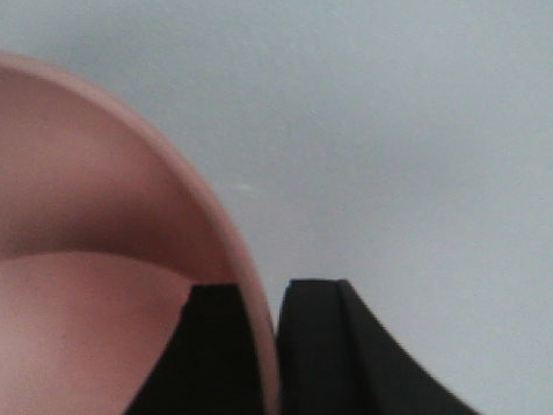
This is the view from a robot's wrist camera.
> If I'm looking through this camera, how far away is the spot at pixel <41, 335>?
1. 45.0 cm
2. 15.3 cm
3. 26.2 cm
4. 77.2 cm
2
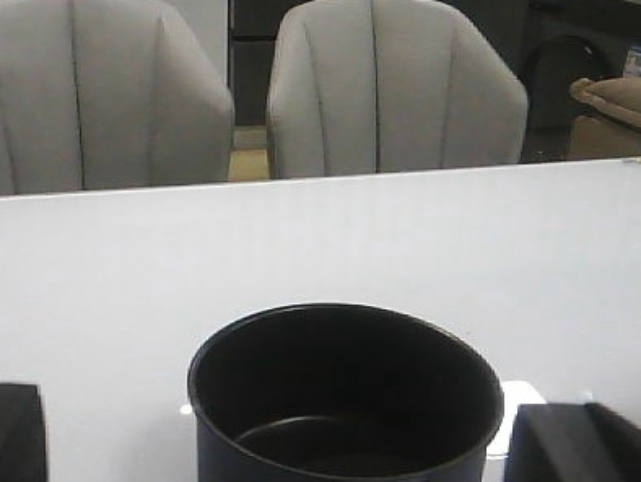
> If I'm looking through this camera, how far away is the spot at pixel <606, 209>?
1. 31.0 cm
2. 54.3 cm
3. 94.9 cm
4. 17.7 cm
3
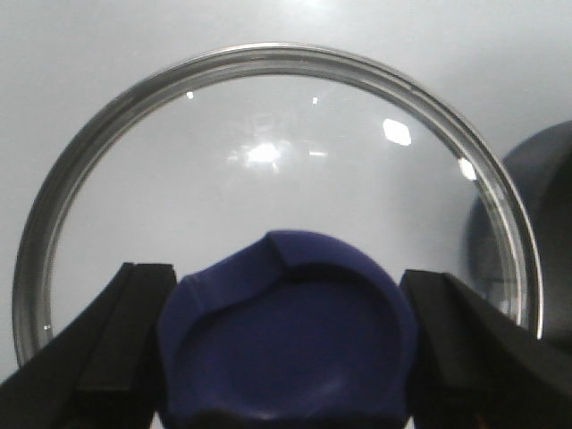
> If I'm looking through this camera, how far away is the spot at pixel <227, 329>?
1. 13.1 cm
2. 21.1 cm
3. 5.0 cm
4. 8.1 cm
4
